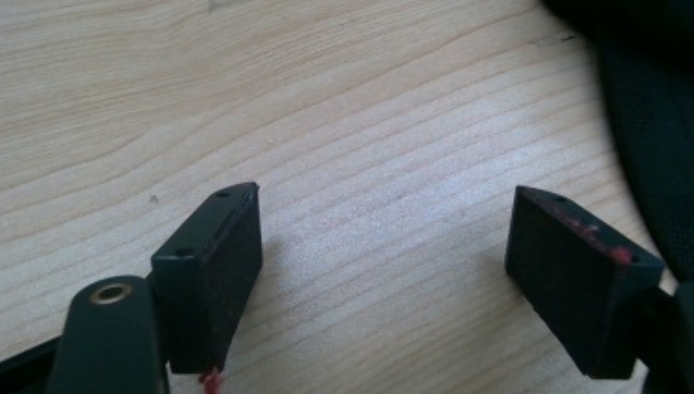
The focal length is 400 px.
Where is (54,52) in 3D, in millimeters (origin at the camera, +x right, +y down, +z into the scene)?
(-108, -53, 145)

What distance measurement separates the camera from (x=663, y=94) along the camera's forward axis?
130 millimetres

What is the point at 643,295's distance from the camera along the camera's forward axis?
0.063 metres

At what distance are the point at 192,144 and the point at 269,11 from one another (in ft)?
0.217

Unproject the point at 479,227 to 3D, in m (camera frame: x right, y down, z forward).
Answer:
(0.038, 0.009, 0.114)

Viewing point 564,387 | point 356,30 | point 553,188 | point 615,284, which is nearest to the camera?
point 615,284

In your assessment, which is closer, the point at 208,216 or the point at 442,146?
the point at 208,216

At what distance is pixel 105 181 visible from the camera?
120 mm

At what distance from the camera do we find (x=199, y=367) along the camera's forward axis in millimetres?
67

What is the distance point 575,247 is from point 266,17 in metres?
0.135

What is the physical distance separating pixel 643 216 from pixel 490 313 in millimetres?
56

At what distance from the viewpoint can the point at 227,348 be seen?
7.2 centimetres

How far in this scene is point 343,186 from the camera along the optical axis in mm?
119

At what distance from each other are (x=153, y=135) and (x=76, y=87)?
0.124 ft

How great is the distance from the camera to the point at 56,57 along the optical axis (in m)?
0.144

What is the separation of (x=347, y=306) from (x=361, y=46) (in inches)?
3.71

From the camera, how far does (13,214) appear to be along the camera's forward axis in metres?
0.115

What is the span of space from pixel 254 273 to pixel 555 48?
0.440 feet

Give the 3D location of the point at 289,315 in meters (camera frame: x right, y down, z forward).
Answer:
(-0.015, 0.030, 0.102)

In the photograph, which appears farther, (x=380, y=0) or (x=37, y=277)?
(x=380, y=0)

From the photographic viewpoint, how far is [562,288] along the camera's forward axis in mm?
75

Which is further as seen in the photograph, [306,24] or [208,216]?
[306,24]

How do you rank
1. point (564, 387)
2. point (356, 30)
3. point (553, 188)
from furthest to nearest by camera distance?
point (356, 30) > point (553, 188) > point (564, 387)
